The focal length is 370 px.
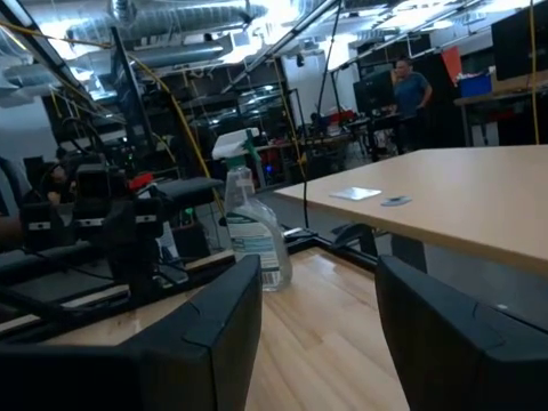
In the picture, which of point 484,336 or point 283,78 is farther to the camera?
point 283,78

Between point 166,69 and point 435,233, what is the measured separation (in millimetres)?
5213

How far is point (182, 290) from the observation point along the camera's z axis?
2.359ft

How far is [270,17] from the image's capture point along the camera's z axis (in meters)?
4.985

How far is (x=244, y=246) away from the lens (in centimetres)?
64.2

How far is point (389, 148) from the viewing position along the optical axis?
445.8 cm

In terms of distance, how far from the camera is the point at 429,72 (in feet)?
11.857

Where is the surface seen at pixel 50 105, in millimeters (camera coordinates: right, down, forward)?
(-2745, -1228, 4560)

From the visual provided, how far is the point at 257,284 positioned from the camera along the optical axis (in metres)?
0.094

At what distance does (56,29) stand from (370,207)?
4157 millimetres

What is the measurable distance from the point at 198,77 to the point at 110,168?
205.51 inches

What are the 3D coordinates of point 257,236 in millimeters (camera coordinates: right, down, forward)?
(-28, 53, 628)

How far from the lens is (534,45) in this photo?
230.3cm

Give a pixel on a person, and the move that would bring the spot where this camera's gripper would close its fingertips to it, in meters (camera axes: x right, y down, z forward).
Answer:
(411, 85), offset (1.387, -1.243, 3.625)

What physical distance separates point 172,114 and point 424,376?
1.596 meters

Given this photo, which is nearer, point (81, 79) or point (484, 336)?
point (484, 336)

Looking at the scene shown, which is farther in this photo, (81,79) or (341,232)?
(81,79)

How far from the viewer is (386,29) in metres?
5.324
